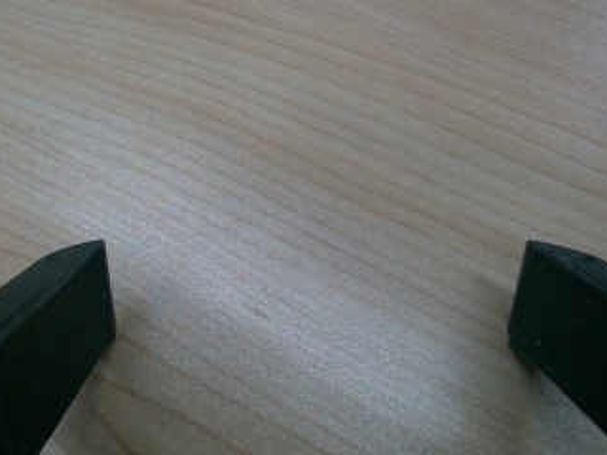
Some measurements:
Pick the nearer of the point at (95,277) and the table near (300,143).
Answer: point at (95,277)
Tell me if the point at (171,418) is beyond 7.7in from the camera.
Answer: no
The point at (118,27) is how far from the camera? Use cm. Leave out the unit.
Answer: 14.0
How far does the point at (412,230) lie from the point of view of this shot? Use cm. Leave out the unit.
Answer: 11.1
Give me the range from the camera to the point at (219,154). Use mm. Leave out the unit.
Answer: 118
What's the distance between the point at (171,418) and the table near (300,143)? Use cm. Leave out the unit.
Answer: 7.9
